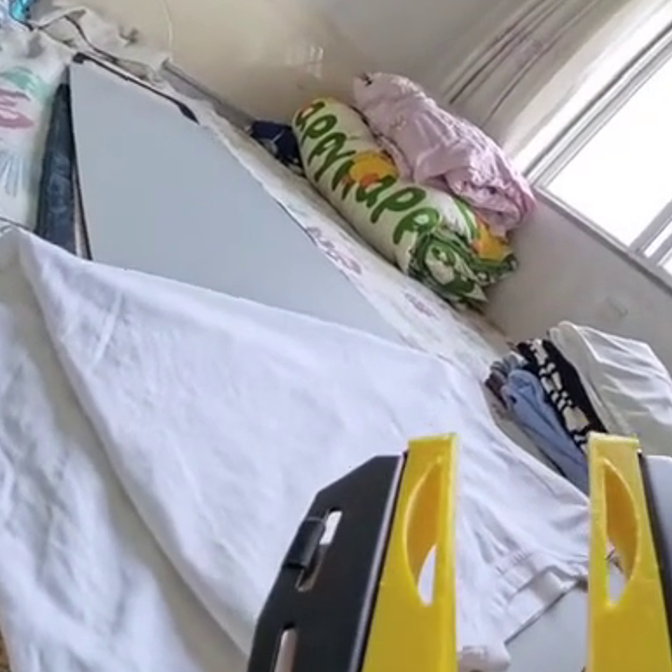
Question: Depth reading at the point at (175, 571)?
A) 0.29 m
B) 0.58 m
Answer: A

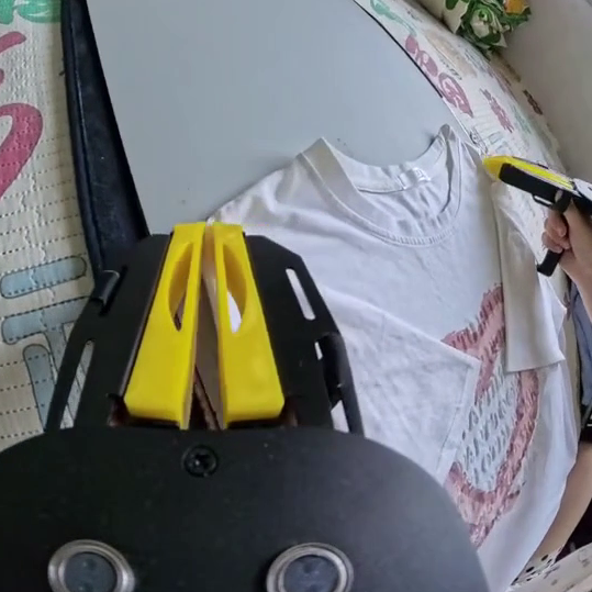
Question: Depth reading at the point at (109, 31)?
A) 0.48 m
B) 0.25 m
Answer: B

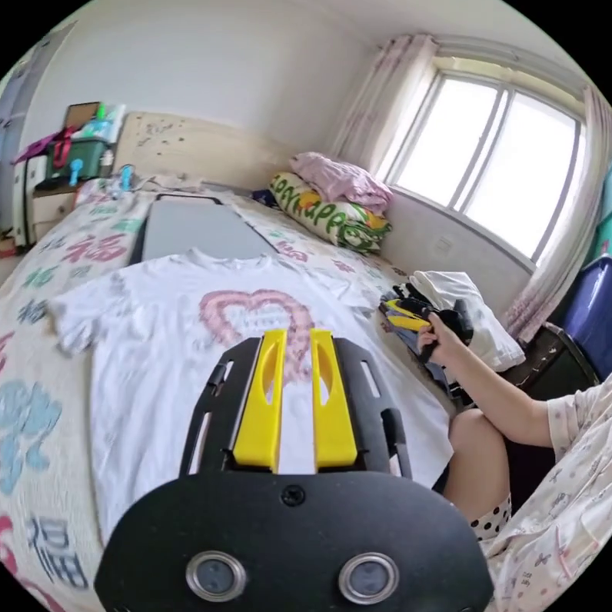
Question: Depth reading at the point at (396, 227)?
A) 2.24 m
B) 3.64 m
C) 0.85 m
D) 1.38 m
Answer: A

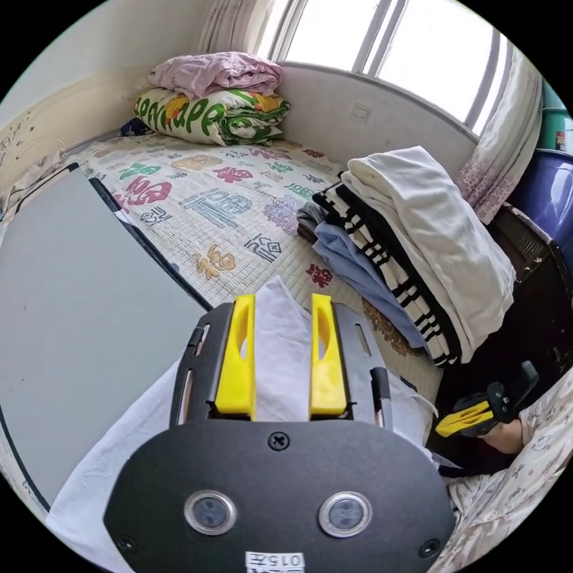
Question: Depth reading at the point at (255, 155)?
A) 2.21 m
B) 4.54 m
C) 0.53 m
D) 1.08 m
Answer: D

